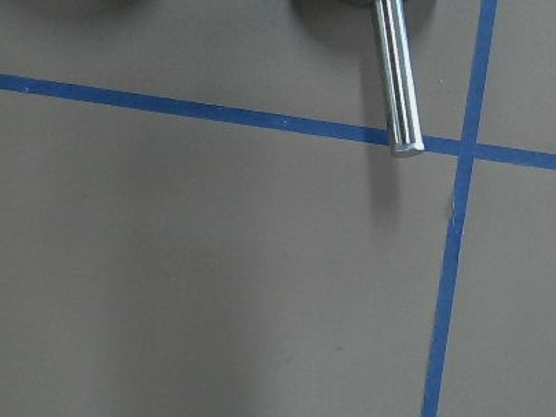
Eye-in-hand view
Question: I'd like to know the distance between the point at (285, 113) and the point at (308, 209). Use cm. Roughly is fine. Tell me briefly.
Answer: 6 cm or so.

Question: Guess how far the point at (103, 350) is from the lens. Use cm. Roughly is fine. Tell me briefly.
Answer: Maybe 41 cm.

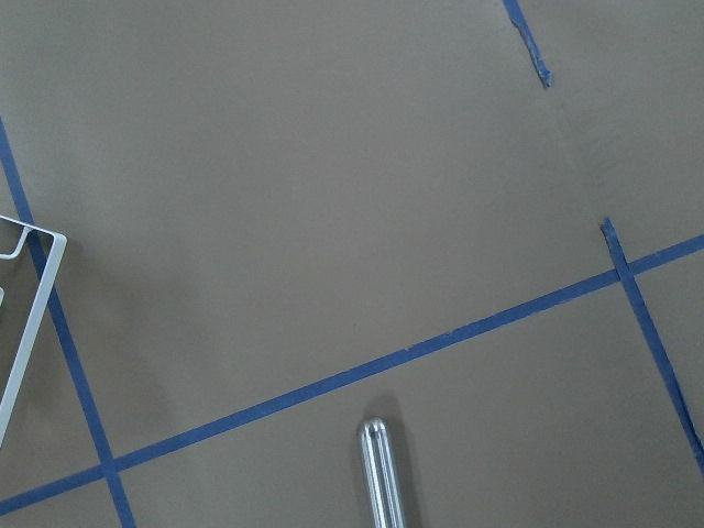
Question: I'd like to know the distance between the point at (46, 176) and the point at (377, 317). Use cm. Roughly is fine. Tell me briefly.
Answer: 27 cm or so.

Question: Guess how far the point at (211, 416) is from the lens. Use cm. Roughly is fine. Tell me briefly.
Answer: Maybe 37 cm.

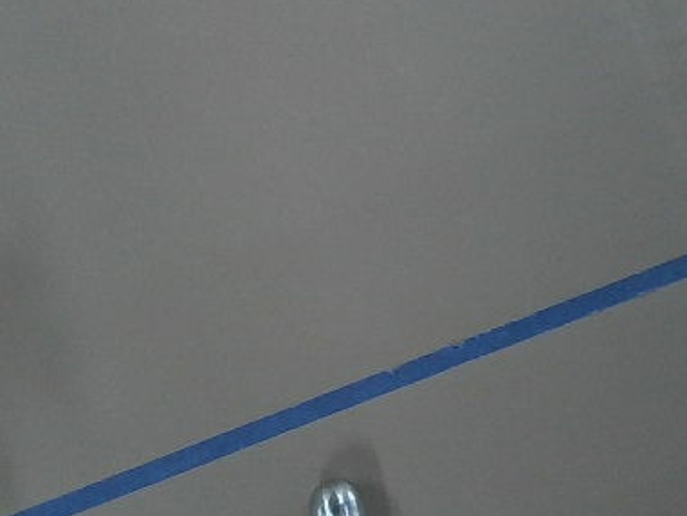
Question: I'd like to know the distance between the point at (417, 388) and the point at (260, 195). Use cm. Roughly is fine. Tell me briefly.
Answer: 11 cm or so.

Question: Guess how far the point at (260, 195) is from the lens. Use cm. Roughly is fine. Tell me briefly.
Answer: Maybe 38 cm.

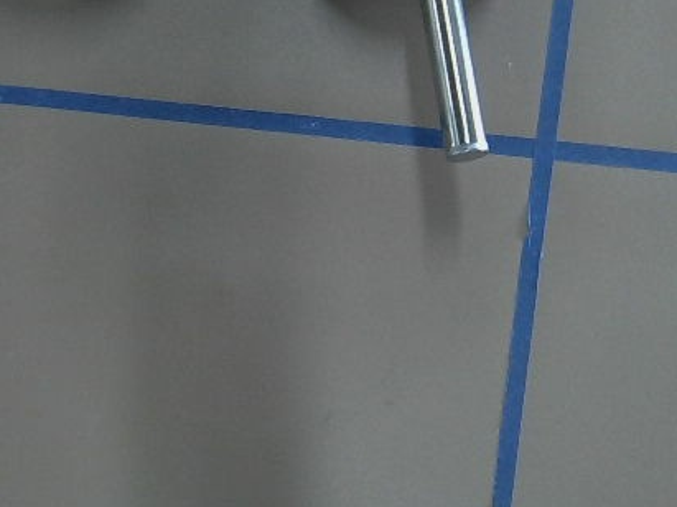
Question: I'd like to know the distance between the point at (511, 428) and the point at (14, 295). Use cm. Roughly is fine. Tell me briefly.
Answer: 27 cm or so.

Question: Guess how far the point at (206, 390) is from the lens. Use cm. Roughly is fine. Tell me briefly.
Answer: Maybe 40 cm.

